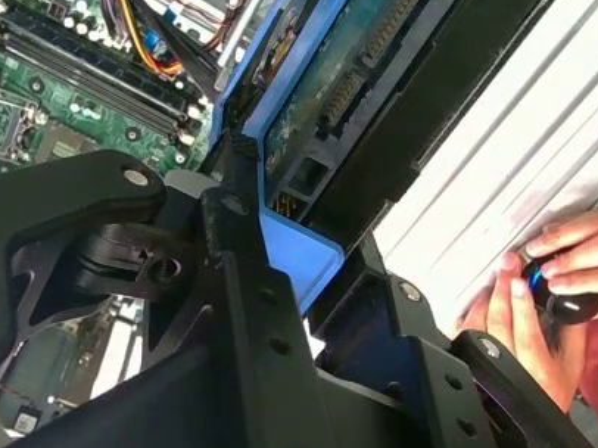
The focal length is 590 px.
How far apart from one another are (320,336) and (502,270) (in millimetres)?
409

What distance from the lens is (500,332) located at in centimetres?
51.0

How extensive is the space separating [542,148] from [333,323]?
0.394 meters

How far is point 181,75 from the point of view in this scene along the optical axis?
40.1cm

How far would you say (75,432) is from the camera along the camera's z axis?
64 millimetres

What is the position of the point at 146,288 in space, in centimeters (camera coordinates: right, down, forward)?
(-3.0, 1.3, 11.3)

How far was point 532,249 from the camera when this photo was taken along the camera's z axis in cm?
49.7

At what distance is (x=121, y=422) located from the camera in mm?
68

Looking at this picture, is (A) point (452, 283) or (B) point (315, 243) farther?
(A) point (452, 283)

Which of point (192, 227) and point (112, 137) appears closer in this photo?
point (192, 227)

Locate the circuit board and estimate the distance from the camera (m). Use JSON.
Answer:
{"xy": [368, 44], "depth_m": 0.112}

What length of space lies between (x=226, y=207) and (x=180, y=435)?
53mm

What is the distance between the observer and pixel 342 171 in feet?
0.405

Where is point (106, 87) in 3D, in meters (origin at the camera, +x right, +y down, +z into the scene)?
(-0.136, -0.096, 0.402)

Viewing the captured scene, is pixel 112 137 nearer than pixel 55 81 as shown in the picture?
No

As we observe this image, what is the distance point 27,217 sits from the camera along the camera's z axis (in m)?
0.084

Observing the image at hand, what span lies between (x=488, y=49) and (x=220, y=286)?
6.3 cm

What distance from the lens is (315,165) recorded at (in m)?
0.124
